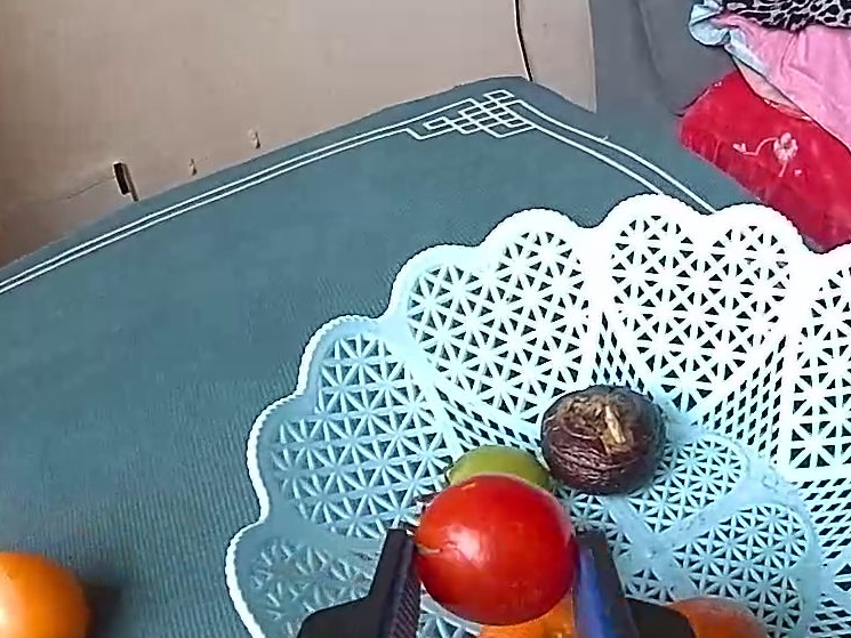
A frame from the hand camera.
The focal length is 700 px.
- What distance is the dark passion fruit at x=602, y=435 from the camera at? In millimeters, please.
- That's 207 mm.
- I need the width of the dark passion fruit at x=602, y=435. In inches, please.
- About 1.5 in, judging by the image.
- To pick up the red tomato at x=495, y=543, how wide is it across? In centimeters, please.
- It's about 2.6 cm across.
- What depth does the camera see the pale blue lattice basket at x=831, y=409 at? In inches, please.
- Roughly 8.3 in from the viewpoint.
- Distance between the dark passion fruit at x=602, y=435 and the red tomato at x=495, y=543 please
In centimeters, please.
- Roughly 10.2 cm in a straight line.
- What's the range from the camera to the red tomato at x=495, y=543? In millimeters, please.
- About 111 mm.
